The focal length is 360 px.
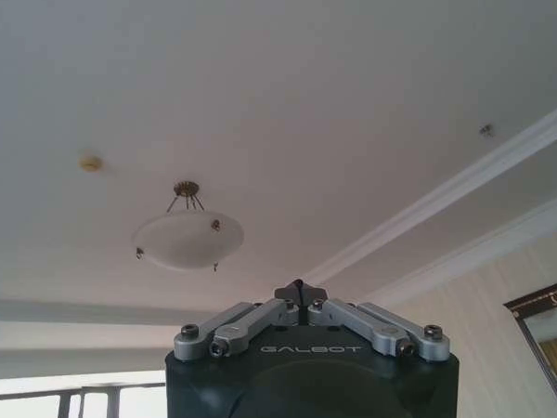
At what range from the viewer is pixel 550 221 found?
2845 millimetres

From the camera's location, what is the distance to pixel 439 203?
254.9cm

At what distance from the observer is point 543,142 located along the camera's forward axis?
212.7 centimetres

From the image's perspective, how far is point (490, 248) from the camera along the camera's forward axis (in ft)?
10.293

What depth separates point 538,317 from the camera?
2736 mm

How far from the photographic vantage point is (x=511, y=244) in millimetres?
3034

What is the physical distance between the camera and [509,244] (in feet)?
10.003
